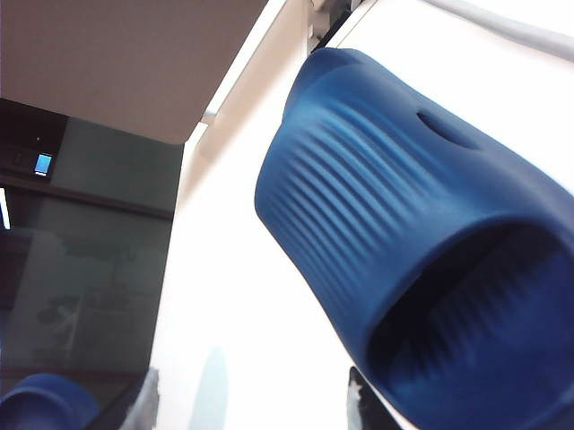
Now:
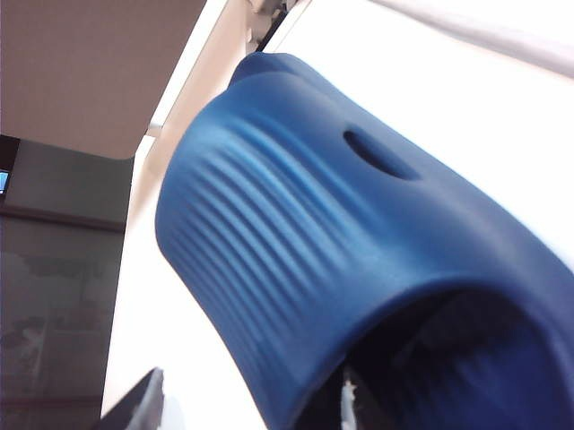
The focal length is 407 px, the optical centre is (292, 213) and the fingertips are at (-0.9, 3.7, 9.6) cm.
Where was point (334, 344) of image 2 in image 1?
[413, 265]
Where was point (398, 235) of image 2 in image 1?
[466, 185]
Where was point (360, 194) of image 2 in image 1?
[436, 157]
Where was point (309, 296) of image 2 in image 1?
[394, 232]
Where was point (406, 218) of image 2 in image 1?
[469, 177]
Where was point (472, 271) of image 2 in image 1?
[522, 210]
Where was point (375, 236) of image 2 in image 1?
[448, 187]
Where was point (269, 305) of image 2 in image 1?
[358, 241]
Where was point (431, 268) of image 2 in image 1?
[492, 207]
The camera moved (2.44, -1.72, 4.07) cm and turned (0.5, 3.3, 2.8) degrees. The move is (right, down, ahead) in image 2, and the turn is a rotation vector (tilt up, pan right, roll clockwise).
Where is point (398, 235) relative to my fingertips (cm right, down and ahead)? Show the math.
Match in image 1: (466, 185)
Lens distortion: small
Corrected for the turn = (466, 185) rotated by (-0.5, -3.3, -2.8) degrees = (437, 181)
Parallax in y = 181 − 235 = -54 px
Pixels from centre = 181 − 213 = -32 px
Depth = (focal length × move down − pixels from centre × move ahead) ÷ parallax = (407 × (-1.72) − (-32) × 4.07) ÷ (-54) = (-700.04 − (-130.24)) ÷ (-54) = -569.8 ÷ (-54) = 10.6 cm
Right of the camera = (x − centre x) × depth ÷ focal length = (398 − 292) × 10.6 ÷ 407 = 2.8 cm
Down from the camera = (y − centre y) × depth ÷ focal length = (235 − 213) × 10.6 ÷ 407 = 0.6 cm
Offset = (right, down, depth) − fingertips = (2.8, 0.6, 10.6) − (-0.9, 3.7, 9.6) = (3.7, -3.1, 1.0) cm
Between the fingers? no
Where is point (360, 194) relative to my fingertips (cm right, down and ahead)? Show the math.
Match in image 1: (436, 157)
Lens distortion: small
Corrected for the turn = (436, 157) rotated by (-0.5, -3.3, -2.8) degrees = (407, 155)
Parallax in x = 407 − 360 = 47 px
Pixels from centre = 407 − 292 = 115 px
Depth = (focal length × move right − pixels from centre × move ahead) ÷ parallax = (407 × 2.44 − 115 × 4.07) ÷ 47 = (993.08 − 468.05) ÷ 47 = 525.03 ÷ 47 = 11.2 cm
Right of the camera = (x − centre x) × depth ÷ focal length = (360 − 292) × 11.2 ÷ 407 = 1.9 cm
Down from the camera = (y − centre y) × depth ÷ focal length = (194 − 213) × 11.2 ÷ 407 = -0.5 cm
Offset = (right, down, depth) − fingertips = (1.9, -0.5, 11.2) − (-0.9, 3.7, 9.6) = (2.8, -4.2, 1.6) cm
Between the fingers? no
